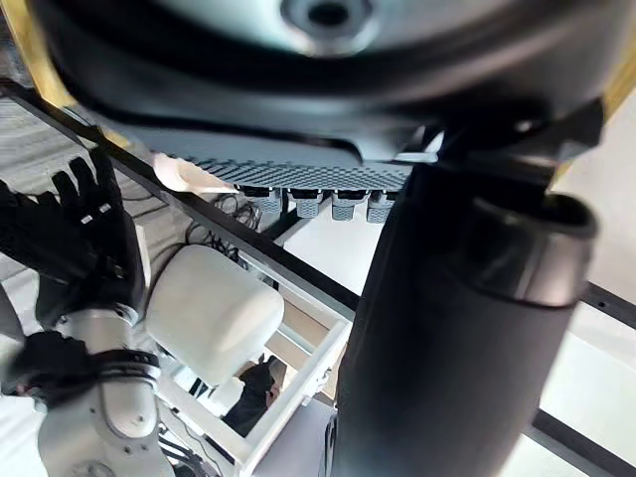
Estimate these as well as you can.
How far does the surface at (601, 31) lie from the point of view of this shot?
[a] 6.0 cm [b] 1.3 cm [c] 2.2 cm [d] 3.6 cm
d

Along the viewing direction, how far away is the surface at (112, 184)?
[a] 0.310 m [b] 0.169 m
a

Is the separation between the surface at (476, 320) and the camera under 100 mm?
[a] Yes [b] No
a

